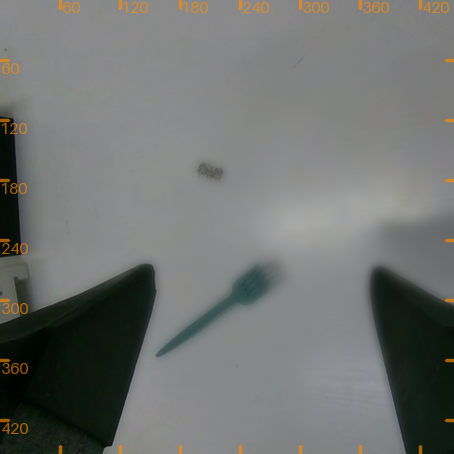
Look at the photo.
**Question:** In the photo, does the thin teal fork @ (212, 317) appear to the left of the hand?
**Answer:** yes

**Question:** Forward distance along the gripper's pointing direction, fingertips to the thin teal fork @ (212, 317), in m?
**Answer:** 0.068 m or so.

